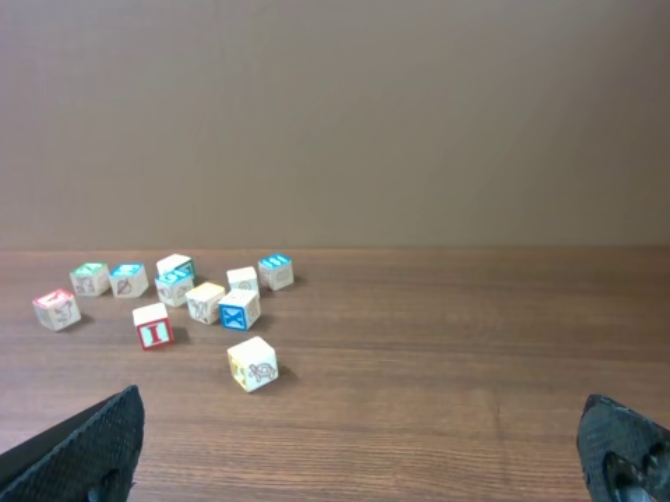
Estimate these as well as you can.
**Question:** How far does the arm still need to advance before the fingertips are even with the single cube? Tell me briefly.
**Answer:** The approach depth from the fingertips to the single cube is about 22.4 centimeters.

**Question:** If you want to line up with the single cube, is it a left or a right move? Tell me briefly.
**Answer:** In this image, the single cube sits on the gripper's left.

